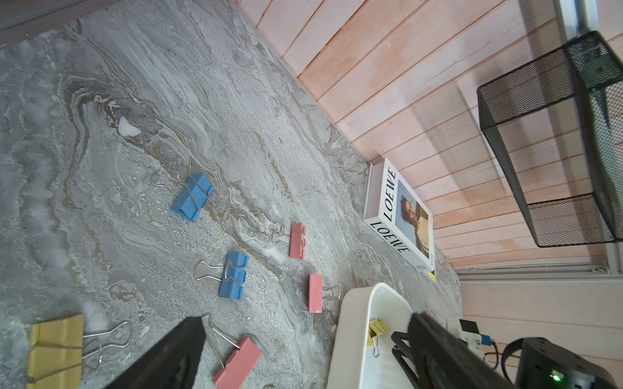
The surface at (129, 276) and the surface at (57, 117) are 15.4 cm apart.
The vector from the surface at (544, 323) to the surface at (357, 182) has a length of 69.5 cm.
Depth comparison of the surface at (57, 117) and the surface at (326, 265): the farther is the surface at (326, 265).
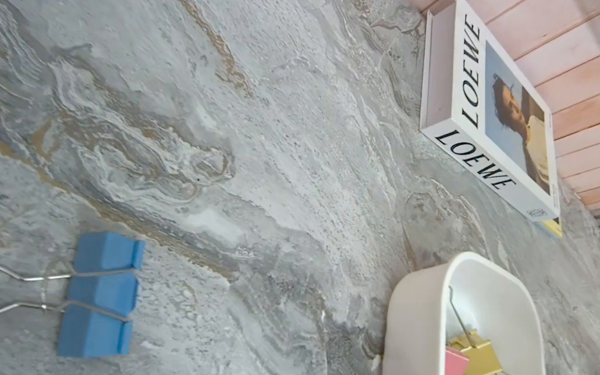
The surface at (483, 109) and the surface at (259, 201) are 28.4 cm apart.
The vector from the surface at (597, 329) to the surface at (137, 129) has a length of 73.7 cm.
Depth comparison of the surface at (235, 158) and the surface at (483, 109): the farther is the surface at (483, 109).
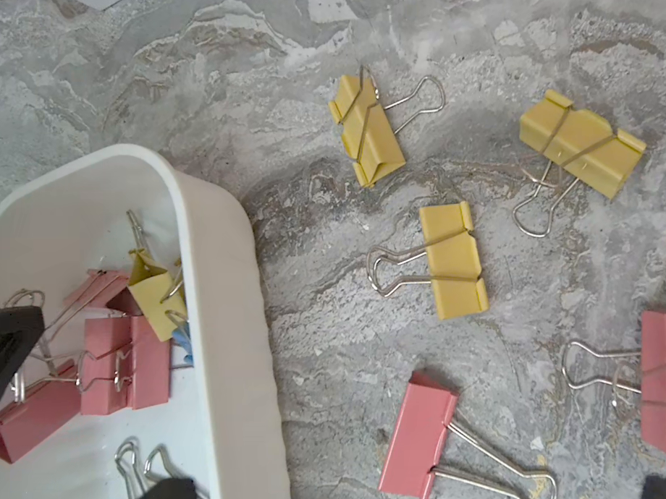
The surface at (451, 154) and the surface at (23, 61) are 36.9 cm apart.
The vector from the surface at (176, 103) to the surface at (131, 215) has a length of 7.5 cm.
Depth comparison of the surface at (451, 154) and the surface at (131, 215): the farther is the surface at (131, 215).
